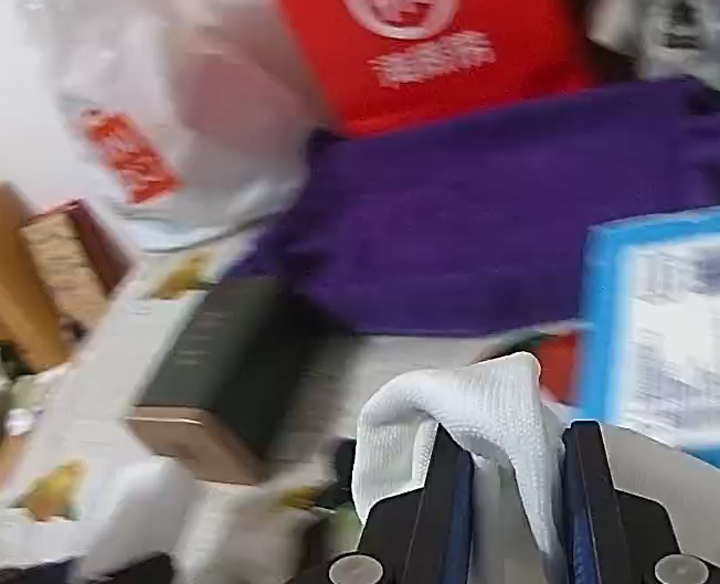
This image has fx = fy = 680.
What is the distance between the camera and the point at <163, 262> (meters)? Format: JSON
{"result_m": 0.691}
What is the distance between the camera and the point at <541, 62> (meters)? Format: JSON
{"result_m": 0.490}
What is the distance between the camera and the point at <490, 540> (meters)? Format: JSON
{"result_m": 0.109}
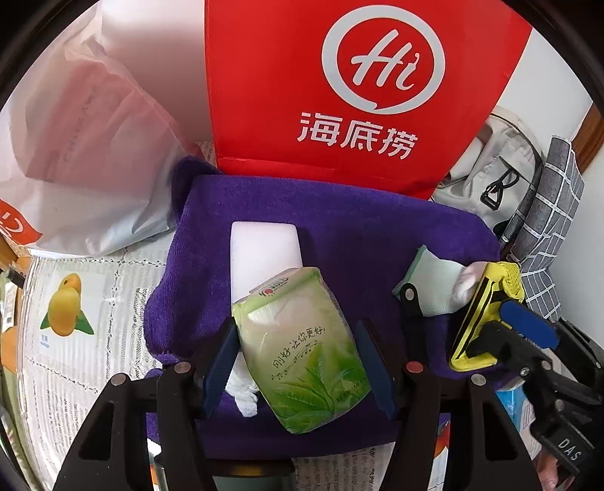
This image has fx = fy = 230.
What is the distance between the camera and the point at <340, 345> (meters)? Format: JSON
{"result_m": 0.108}
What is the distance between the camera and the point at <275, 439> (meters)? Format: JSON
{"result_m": 0.113}
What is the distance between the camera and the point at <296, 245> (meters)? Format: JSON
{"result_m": 0.166}
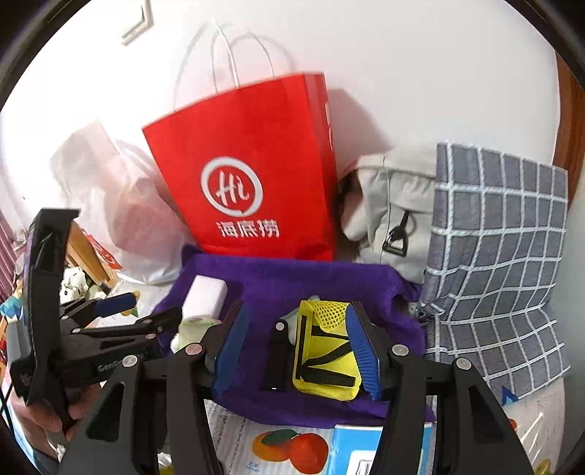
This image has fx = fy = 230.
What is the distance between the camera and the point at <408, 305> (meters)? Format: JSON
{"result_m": 0.274}
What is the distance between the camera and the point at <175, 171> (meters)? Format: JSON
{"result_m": 0.258}
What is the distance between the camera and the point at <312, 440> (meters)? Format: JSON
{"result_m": 0.174}
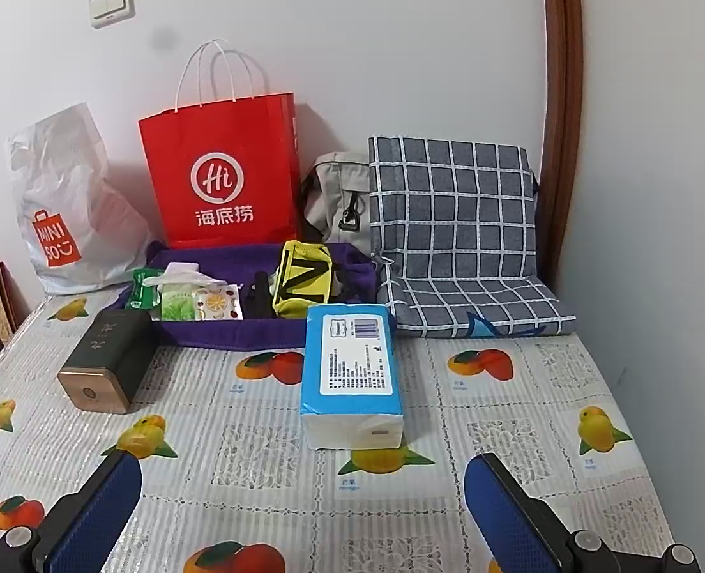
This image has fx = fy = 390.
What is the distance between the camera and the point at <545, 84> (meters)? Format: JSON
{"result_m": 0.620}
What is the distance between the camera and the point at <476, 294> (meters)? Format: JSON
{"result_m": 0.541}
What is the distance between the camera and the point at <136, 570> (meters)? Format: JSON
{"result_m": 0.221}
